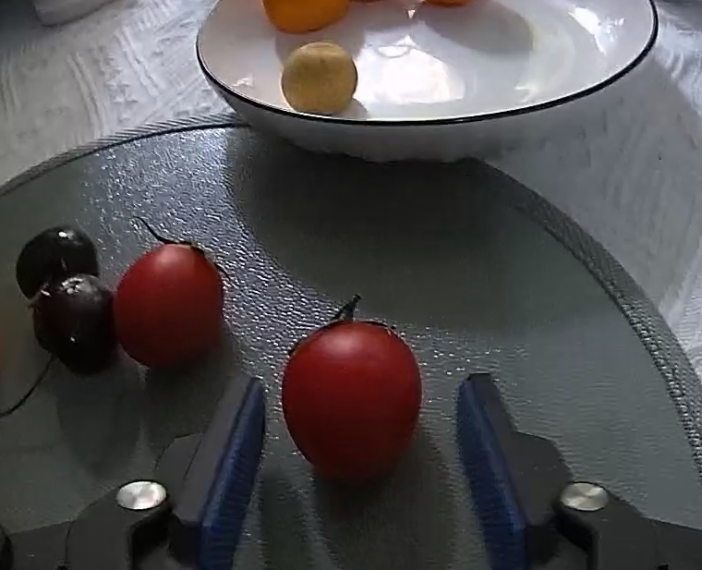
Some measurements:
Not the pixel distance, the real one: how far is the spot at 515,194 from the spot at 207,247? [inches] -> 3.8in
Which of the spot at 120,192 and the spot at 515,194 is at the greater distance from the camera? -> the spot at 120,192
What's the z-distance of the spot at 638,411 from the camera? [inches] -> 4.8in
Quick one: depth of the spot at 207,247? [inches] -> 6.8in
